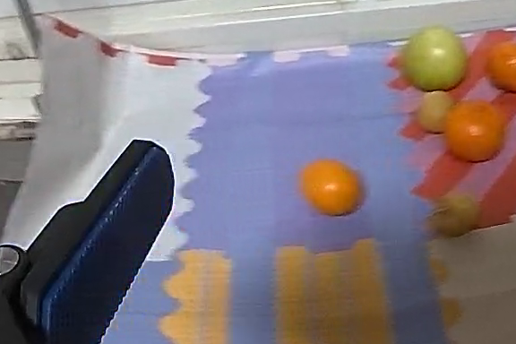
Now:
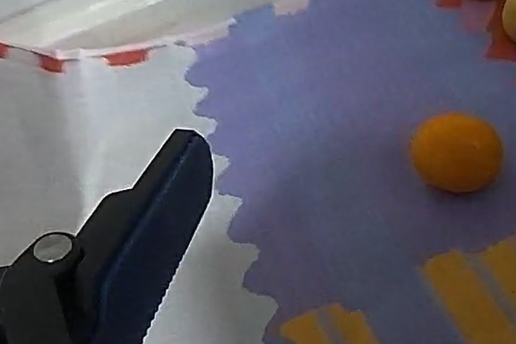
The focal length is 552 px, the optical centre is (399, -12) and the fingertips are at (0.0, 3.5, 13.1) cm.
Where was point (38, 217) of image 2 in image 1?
[67, 146]
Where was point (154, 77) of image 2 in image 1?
[176, 78]
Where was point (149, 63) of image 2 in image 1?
[176, 68]
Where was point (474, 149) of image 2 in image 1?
[342, 190]
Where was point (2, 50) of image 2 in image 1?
[75, 33]
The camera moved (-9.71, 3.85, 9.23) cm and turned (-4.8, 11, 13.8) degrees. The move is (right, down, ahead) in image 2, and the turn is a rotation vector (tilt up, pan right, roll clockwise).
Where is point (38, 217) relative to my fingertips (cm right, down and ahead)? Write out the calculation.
In image 1: (67, 146)
Lens distortion: noticeable, but triangulation still works here
With the camera's turn undone = (67, 146) rotated by (4.8, -11, -13.8) degrees = (-34, 212)
Parallax in x = -34 - 38 = -72 px
Pixels from centre = -34 - 399 = -433 px
Depth = (focal length * move right - pixels from centre * move ahead) / parallax = (552 * (-9.71) - (-433) * 9.23) / (-72) = (-5359.92 - (-3996.59)) / (-72) = -1363.33 / (-72) = 18.9 cm
Right of the camera ~ -15.9 cm
Down from the camera ~ 10.0 cm
Offset = (right, down, depth) - fingertips = (-15.9, 10.0, 18.9) - (0.0, 3.5, 13.1) = (-15.9, 6.5, 5.8) cm
Between the fingers? no
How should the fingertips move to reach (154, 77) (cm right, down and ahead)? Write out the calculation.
In image 1: (176, 78)
Lens distortion: noticeable, but triangulation still works here
With the camera's turn undone = (176, 78) rotated by (4.8, -11, -13.8) degrees = (72, 106)
Parallax in x = 72 - 154 = -82 px
Pixels from centre = 72 - 399 = -327 px
Depth = (focal length * move right - pixels from centre * move ahead) / parallax = (552 * (-9.71) - (-327) * 9.23) / (-82) = (-5359.92 - (-3018.21)) / (-82) = -2341.71 / (-82) = 28.6 cm
Right of the camera ~ -13.7 cm
Down from the camera ~ 5.0 cm
Offset = (right, down, depth) - fingertips = (-13.7, 5.0, 28.6) - (0.0, 3.5, 13.1) = (-13.7, 1.5, 15.5) cm
Between the fingers? no
